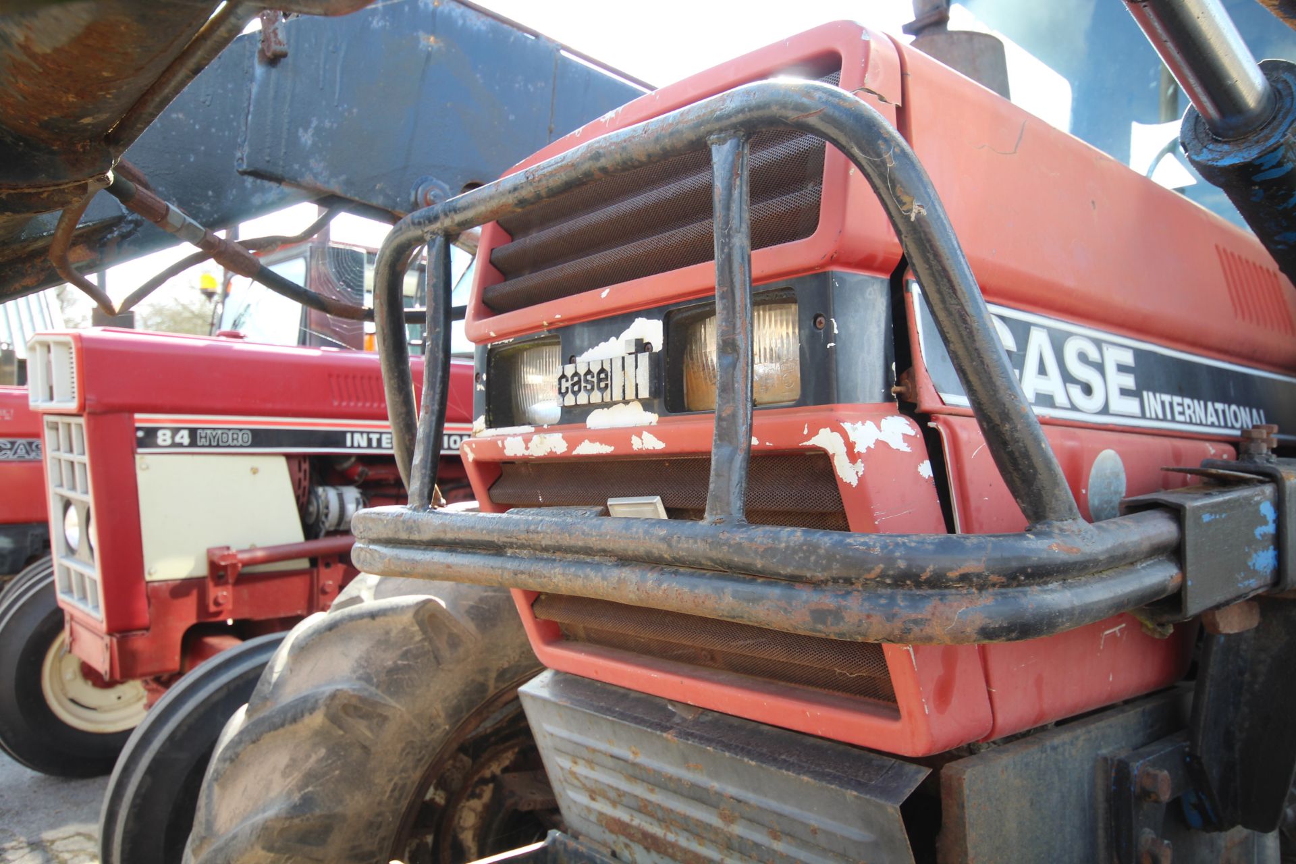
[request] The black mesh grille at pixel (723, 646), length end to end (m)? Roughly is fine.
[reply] 0.5m
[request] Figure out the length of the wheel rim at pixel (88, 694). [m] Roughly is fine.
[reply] 0.4m
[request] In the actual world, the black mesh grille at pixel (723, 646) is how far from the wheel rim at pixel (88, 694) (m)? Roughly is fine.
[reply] 3.2m
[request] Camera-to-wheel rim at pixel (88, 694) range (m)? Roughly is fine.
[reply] 4.2m
